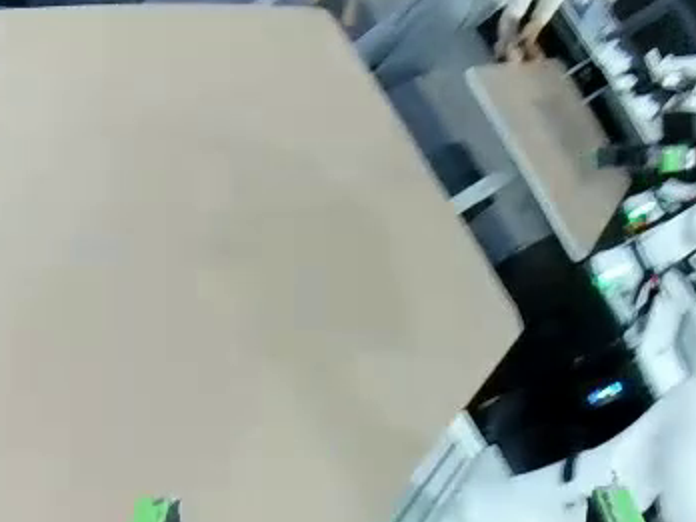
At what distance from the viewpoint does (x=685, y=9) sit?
4.011 meters

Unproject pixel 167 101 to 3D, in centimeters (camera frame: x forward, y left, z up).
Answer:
(71.5, 18.5, 16.4)

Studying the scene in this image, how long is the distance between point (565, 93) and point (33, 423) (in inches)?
96.06

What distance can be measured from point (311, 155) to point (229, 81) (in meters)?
0.134

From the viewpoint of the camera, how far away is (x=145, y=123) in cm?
67.6

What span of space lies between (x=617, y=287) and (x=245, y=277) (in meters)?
1.543

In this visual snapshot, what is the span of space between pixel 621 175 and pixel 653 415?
1.913m

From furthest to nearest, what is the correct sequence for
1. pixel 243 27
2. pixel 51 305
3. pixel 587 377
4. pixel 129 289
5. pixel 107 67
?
pixel 587 377, pixel 243 27, pixel 107 67, pixel 129 289, pixel 51 305

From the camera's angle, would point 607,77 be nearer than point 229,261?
No

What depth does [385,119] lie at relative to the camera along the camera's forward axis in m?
1.064

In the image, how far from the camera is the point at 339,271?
0.805m

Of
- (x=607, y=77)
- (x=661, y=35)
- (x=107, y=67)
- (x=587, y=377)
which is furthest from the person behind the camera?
(x=661, y=35)

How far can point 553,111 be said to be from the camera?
229.4 centimetres

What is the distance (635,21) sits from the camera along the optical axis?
4186mm

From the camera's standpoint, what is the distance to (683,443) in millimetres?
813

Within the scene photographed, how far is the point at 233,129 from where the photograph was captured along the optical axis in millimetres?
773

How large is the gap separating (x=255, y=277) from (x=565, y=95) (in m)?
2.130

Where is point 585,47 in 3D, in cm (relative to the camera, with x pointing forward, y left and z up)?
(375.0, -129.1, 119.7)

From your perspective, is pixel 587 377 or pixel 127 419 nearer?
pixel 127 419

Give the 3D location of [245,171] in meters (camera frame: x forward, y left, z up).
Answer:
(0.757, 0.109, 0.095)

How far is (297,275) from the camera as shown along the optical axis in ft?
2.446

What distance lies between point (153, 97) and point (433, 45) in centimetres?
171.0

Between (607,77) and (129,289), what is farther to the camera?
(607,77)
